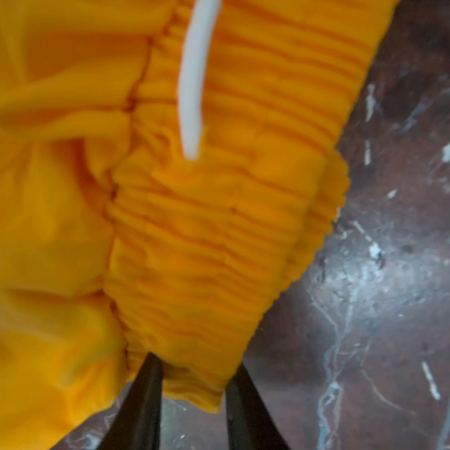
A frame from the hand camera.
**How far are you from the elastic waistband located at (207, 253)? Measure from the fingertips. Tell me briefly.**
About 0.047 meters.

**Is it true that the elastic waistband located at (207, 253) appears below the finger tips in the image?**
No.

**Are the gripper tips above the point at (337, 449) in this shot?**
Yes.

